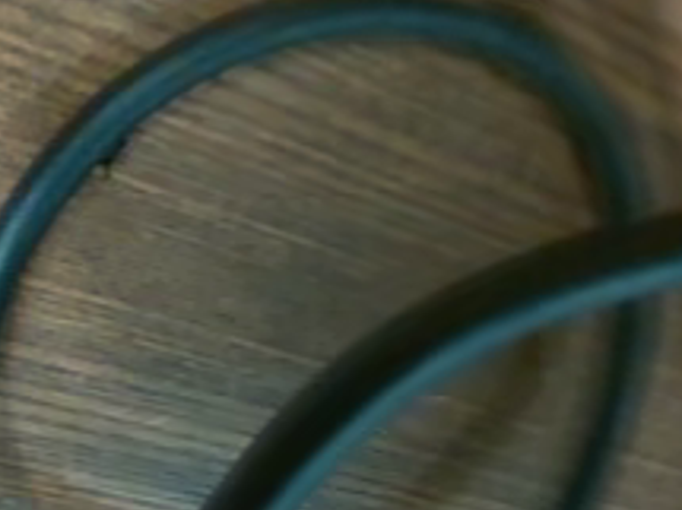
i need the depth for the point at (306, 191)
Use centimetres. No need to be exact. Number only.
13
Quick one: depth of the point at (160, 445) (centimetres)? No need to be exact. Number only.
13
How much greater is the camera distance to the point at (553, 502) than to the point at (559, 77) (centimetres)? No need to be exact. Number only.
3
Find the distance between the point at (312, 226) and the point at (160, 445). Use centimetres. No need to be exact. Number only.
3
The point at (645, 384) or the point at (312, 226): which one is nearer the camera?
point at (312, 226)
